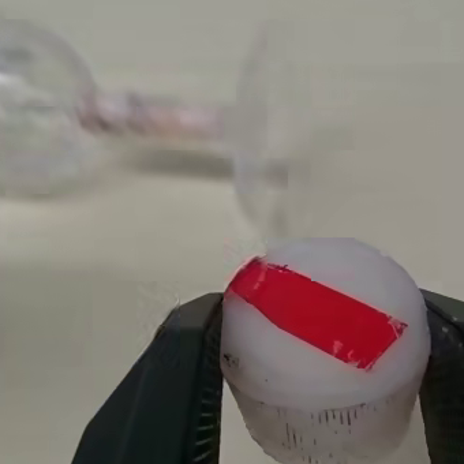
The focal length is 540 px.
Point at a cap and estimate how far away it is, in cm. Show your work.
Location: (322, 348)
Edges: (223, 324), (426, 324)
Apparent size = 426 - 223 = 203 px
Actual size ≈ 3.1 cm
Distance = focal length * actual size / apparent size = 540 * 3.1 / 203 = 8.2 cm
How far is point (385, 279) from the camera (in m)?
0.08
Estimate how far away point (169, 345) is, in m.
0.07
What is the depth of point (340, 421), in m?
0.08
